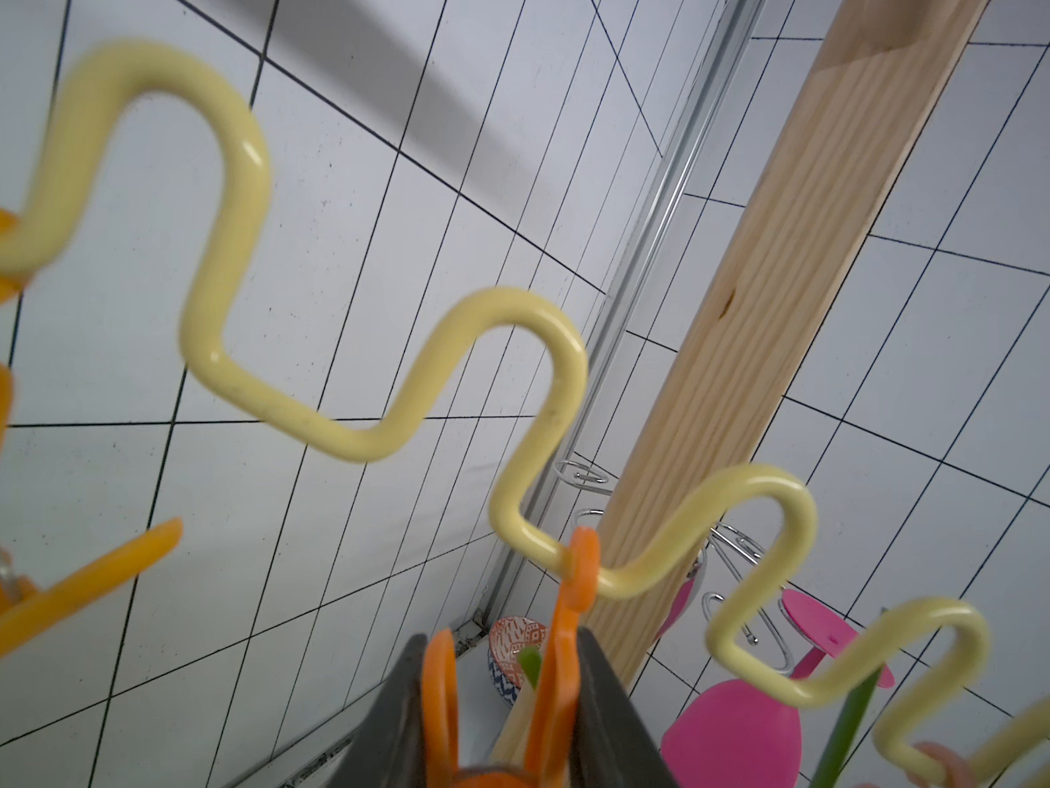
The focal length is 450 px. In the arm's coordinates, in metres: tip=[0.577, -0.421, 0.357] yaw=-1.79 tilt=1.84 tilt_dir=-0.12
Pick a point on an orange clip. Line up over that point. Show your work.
Orange clip: at (558, 679)
Spot straight below the gripper: (489, 647)
Gap right in the image ≈ 0.010 m
Gap up in the image ≈ -0.015 m
Image right, in the arm's axes = (cos(yaw), sin(yaw)) = (cos(-1.79), sin(-1.79)) = (-0.217, -0.976)
Image up, in the arm's axes = (-sin(yaw), cos(yaw)) = (0.976, -0.217)
Move = gap right × image right + gap up × image up = 0.010 × (-0.217, -0.976) + (-0.015) × (0.976, -0.217) = (-0.017, -0.007) m
Goal = tip + move = (0.577, -0.421) + (-0.017, -0.007) = (0.560, -0.428) m
Length of the move = √((-0.017)² + (-0.007)²) = 0.018 m
Lined up before the move (within 0.02 m)? 0.018 < 0.02, so yes
